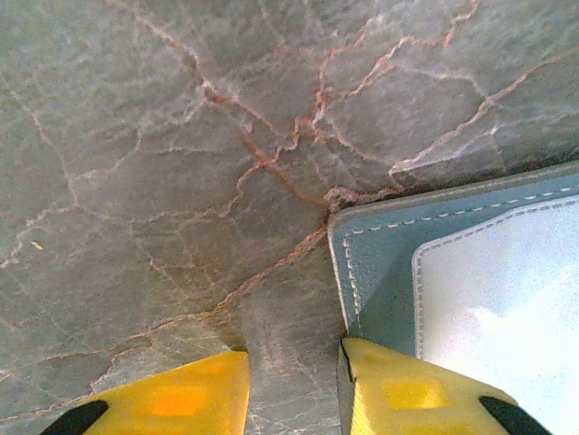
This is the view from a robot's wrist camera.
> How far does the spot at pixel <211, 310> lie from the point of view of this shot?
8 cm.
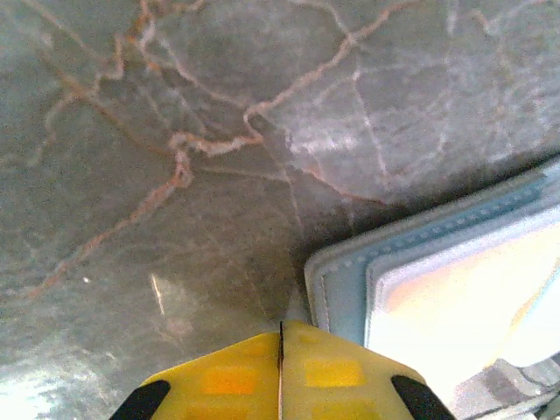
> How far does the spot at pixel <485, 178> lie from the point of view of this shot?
8 cm.
